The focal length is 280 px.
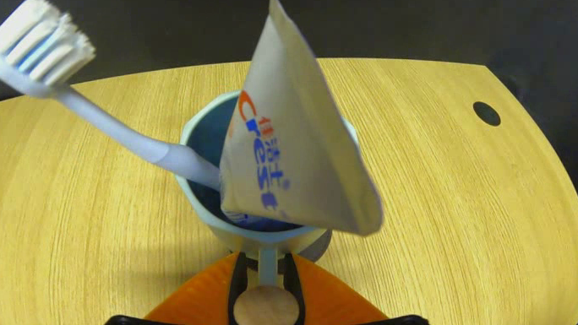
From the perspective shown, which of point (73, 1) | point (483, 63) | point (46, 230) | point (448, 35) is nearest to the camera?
point (73, 1)

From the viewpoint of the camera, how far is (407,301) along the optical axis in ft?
0.687

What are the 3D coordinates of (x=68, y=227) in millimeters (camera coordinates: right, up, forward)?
(-247, -93, 226)

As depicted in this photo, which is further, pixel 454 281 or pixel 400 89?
pixel 400 89

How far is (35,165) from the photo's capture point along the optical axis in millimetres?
258

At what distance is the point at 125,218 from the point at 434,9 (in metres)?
0.492

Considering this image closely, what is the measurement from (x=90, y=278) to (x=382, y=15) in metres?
0.498

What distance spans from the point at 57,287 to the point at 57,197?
13.0 centimetres

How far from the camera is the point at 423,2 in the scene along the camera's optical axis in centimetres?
27.3

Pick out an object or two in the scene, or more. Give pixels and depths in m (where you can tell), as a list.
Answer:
- cup (259, 237): 0.113 m
- toothbrush (57, 77)
- worktop (57, 237): 0.216 m

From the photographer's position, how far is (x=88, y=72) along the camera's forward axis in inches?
11.29

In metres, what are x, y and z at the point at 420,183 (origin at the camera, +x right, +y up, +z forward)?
(0.147, -0.029, 0.276)

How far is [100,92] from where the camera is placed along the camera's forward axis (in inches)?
12.09

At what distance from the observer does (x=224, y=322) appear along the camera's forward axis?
0.076 m

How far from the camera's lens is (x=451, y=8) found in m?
0.274

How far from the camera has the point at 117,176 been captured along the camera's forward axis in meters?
0.264

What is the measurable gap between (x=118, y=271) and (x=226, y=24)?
0.337 meters

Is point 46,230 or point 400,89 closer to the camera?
point 46,230
